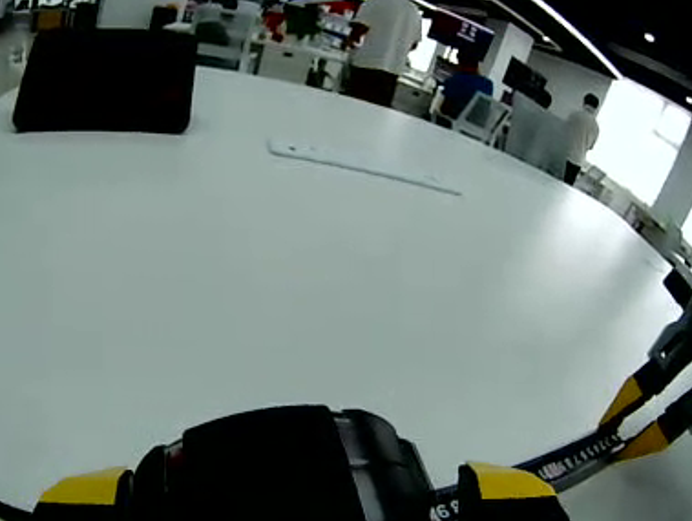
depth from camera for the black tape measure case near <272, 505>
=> 6.7 centimetres.
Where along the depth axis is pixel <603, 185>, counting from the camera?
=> Pixel <603, 185> sits about 470.2 centimetres away.
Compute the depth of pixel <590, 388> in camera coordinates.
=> Estimated at 27.9 centimetres.
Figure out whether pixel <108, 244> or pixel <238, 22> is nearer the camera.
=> Pixel <108, 244>, I think.
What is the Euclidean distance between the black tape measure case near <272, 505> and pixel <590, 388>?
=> 32.1 centimetres
